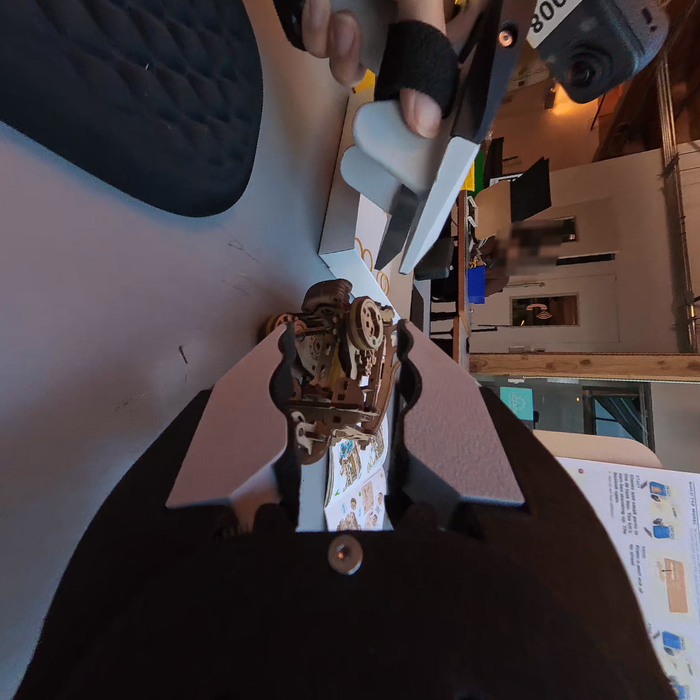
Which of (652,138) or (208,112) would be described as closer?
(208,112)

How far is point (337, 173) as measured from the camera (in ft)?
0.855

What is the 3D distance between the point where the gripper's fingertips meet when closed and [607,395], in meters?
4.676

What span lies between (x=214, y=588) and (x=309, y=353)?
0.123m

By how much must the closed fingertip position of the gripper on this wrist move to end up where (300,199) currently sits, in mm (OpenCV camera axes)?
(-35, -98, 65)

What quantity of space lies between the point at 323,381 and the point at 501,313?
15.963ft

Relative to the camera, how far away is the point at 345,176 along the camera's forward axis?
0.196 m

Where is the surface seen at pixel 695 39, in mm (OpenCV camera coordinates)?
(4517, -4050, 3836)

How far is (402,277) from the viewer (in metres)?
0.397

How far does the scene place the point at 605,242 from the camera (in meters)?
3.985

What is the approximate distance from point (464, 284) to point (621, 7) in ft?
5.472

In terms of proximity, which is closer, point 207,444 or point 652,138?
point 207,444

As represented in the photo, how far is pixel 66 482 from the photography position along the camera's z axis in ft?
0.320

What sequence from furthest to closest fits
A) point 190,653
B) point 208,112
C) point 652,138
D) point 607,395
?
point 652,138, point 607,395, point 208,112, point 190,653

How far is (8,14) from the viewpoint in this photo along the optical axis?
0.240 ft

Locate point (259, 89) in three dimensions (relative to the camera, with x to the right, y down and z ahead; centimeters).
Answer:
(-4.8, -13.8, 15.5)

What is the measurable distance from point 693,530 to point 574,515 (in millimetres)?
562

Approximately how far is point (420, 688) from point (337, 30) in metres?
0.225

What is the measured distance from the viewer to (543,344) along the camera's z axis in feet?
13.551

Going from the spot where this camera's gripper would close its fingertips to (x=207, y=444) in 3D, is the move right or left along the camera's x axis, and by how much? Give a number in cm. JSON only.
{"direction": "left", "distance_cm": 3.5}

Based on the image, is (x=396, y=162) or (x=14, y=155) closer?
(x=14, y=155)

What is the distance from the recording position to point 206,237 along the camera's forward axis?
0.478 ft

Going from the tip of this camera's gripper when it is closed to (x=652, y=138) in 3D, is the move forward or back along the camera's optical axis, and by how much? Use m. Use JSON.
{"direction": "forward", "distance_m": 4.508}

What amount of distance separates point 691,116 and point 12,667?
678.8 cm

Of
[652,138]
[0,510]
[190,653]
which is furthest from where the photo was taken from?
[652,138]

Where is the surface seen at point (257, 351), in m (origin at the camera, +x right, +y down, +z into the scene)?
(-0.034, 0.001, 0.109)

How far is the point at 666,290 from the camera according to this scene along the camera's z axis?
3.668 m
